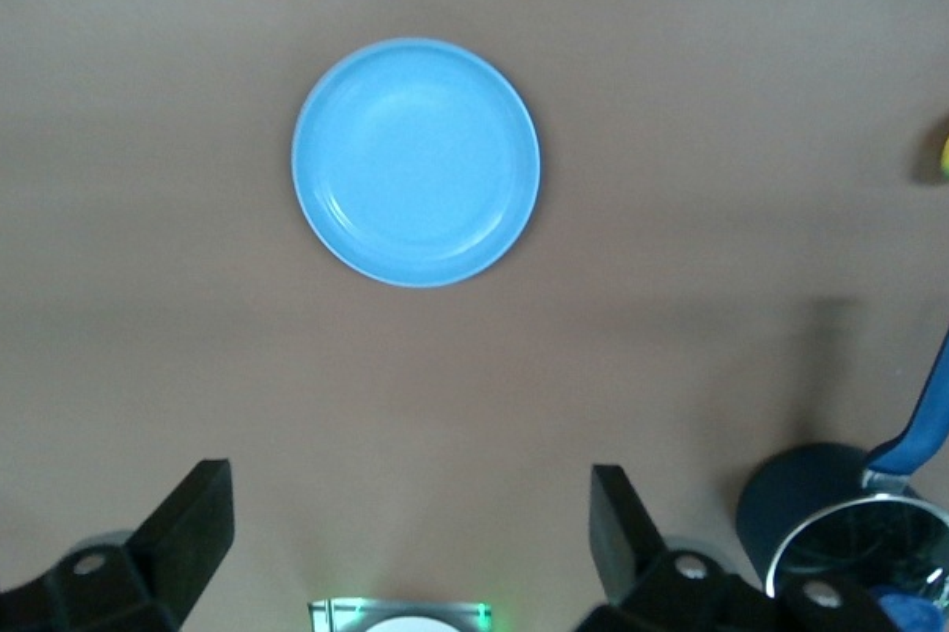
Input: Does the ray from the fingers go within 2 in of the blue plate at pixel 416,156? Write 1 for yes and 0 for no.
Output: 0
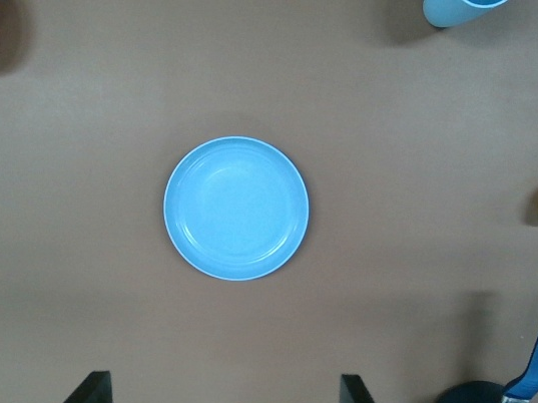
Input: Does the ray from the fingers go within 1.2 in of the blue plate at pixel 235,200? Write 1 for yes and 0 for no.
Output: 0
